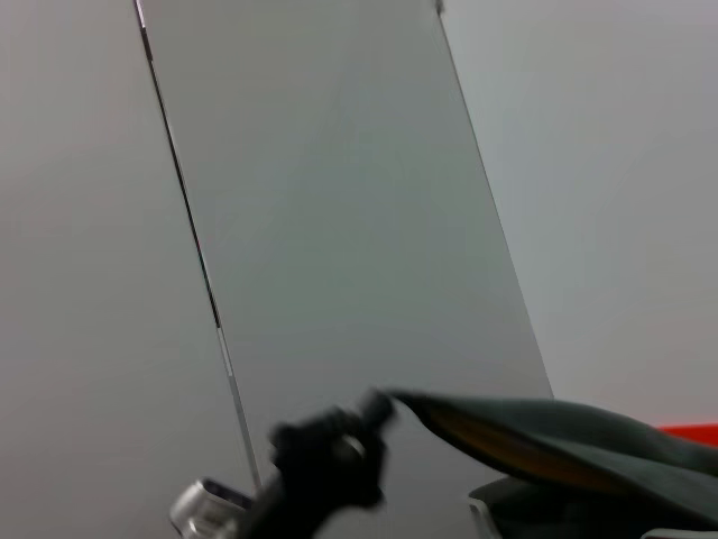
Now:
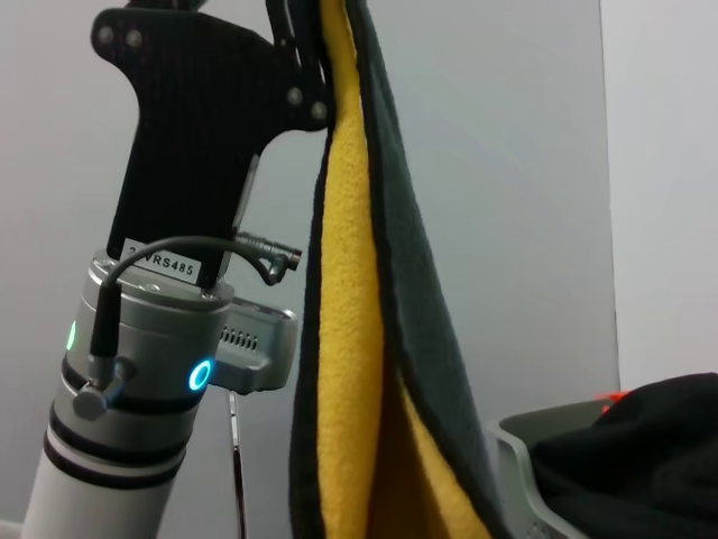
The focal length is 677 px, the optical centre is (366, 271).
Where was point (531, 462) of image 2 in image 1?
[491, 515]
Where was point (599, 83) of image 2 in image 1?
[499, 224]
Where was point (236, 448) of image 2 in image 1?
out of view
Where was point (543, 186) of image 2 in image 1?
[474, 306]
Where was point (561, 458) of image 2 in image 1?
[508, 503]
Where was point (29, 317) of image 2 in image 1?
[106, 480]
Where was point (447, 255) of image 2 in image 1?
[412, 372]
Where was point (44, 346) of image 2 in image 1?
[119, 501]
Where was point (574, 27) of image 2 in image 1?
[471, 188]
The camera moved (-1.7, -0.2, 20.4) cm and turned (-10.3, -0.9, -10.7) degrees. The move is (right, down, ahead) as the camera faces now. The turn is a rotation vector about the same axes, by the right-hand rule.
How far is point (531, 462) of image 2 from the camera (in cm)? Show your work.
Match in image 1: (491, 515)
Lens distortion: small
Corrected for the turn = (491, 515) rotated by (10.3, 0.9, 10.7) degrees = (461, 404)
Parallax in x = 461 - 531 = -70 px
Pixels from centre = 461 - 366 = 95 px
Depth = (focal length * move right - pixels from centre * move ahead) / parallax = (677 * (-1.7) - 95 * 20.4) / (-70) = (-1150.9 - 1938) / (-70) = -3088.9 / (-70) = 44.1 cm
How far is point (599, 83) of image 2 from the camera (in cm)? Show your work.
Match in image 1: (499, 224)
Lens distortion: small
Corrected for the turn = (499, 224) rotated by (10.3, 0.9, 10.7) degrees = (532, 127)
Parallax in x = 532 - 599 = -67 px
Pixels from centre = 532 - 366 = 166 px
Depth = (focal length * move right - pixels from centre * move ahead) / parallax = (677 * (-1.7) - 166 * 20.4) / (-67) = (-1150.9 - 3386.4) / (-67) = -4537.3 / (-67) = 67.7 cm
